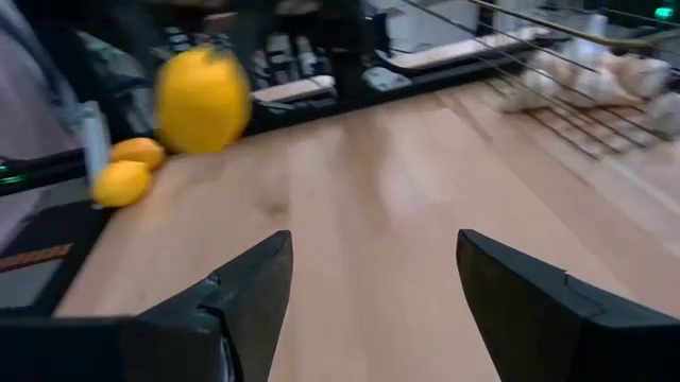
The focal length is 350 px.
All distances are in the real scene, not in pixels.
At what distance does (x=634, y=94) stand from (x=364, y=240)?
1.193 ft

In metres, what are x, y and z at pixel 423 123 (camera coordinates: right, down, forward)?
(0.112, -0.090, 0.465)

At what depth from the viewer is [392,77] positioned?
1.798 feet

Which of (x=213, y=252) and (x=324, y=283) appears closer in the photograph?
(x=324, y=283)

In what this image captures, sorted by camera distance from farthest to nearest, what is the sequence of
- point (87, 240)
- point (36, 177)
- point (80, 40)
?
point (36, 177), point (80, 40), point (87, 240)

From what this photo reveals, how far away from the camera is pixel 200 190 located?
0.442 metres

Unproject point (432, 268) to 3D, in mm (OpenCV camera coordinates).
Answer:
(75, 63, 280)

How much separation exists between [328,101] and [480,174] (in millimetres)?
270

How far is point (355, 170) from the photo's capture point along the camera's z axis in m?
0.410

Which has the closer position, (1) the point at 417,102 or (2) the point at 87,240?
(2) the point at 87,240

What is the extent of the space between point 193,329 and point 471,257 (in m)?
0.073

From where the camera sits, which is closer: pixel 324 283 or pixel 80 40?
pixel 324 283

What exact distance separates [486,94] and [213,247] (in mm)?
417

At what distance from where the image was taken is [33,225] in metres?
0.449

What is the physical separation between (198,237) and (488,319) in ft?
1.115

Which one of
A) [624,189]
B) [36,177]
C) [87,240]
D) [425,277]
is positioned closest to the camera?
[425,277]

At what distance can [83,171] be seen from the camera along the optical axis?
0.537m

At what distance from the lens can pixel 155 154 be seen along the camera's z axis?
1.620 ft

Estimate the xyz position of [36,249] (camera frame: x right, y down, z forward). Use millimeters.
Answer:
(-356, 70, 402)

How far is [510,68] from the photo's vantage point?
1.734 feet

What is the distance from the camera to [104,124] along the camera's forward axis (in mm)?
484

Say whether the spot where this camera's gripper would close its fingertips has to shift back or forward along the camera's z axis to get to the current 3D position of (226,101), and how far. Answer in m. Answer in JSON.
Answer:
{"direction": "forward", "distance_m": 0.084}

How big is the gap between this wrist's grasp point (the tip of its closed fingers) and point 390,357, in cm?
15.5

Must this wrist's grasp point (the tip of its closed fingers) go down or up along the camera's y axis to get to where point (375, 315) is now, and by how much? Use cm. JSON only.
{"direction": "down", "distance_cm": 7.4}

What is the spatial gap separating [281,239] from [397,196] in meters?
0.272

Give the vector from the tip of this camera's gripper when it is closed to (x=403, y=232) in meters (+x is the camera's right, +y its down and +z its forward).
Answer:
(0.047, 0.020, 0.207)

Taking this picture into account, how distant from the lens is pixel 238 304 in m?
0.066
